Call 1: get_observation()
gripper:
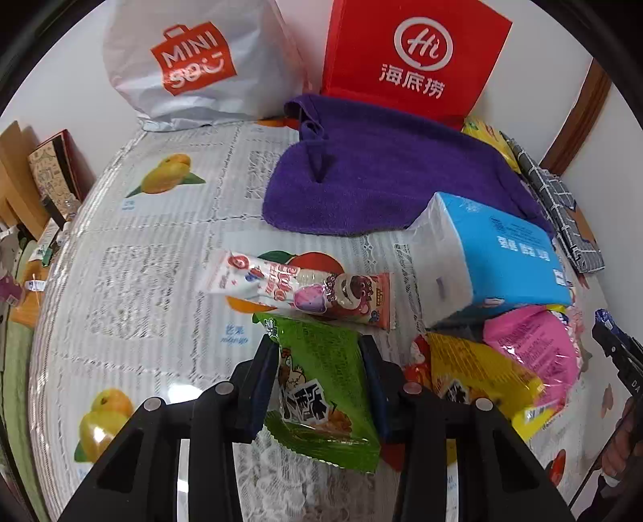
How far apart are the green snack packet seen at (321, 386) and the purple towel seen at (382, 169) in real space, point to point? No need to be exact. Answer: approximately 23 centimeters
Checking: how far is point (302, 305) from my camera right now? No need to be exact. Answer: approximately 14 centimeters
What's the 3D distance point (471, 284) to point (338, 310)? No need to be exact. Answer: approximately 8 centimeters
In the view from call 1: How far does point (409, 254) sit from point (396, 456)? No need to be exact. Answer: approximately 15 centimeters
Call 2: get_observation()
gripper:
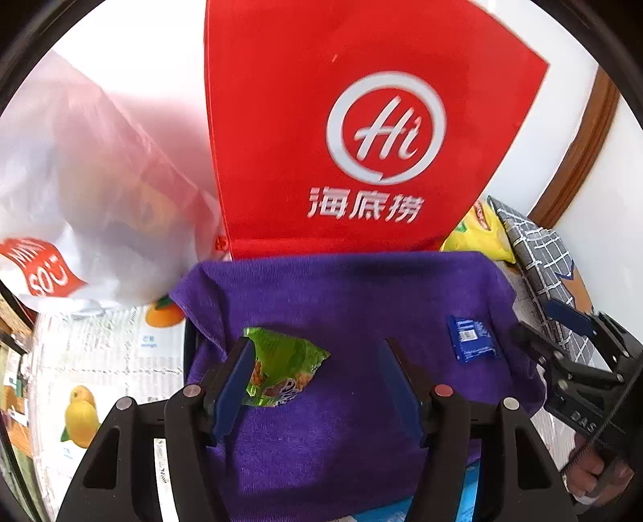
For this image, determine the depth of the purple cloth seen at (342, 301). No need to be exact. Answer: approximately 23 centimeters
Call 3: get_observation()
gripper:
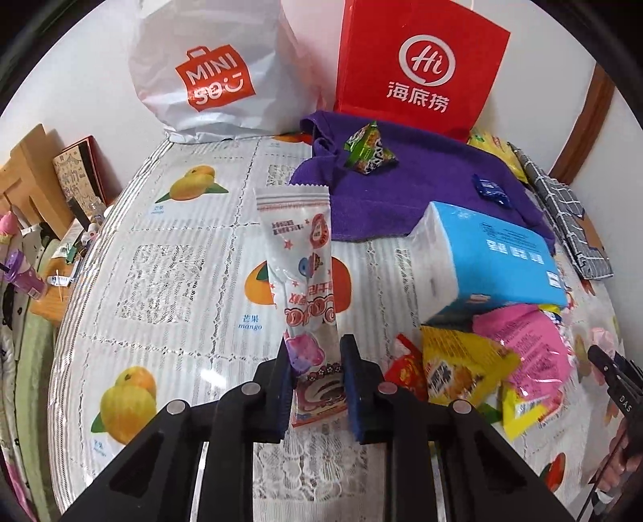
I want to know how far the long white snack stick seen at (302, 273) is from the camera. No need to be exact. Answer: approximately 9 centimeters
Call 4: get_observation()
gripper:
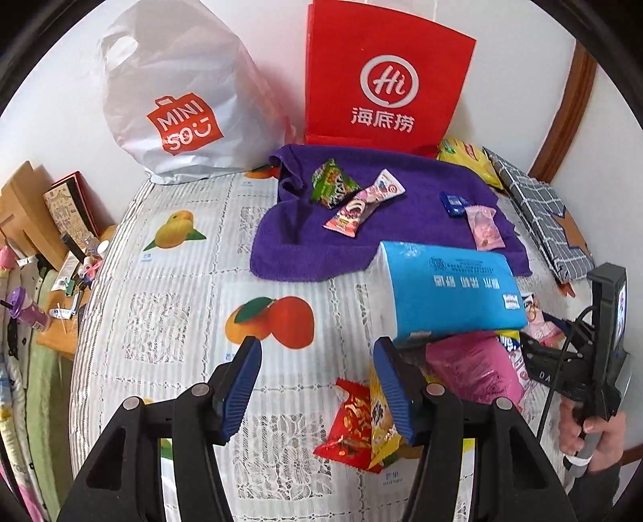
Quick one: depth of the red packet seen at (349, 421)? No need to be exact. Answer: approximately 16 centimeters
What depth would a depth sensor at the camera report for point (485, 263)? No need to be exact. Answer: approximately 20 centimeters
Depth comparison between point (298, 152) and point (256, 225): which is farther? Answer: point (298, 152)
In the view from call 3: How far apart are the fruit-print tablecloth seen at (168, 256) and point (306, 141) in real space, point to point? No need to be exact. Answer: approximately 24 centimeters
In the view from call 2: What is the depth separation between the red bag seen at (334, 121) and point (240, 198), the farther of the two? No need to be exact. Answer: approximately 4 centimeters
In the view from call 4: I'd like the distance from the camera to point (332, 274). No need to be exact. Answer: approximately 24 centimeters
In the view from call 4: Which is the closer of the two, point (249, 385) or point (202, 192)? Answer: point (249, 385)
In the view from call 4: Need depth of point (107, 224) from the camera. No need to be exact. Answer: approximately 52 centimeters
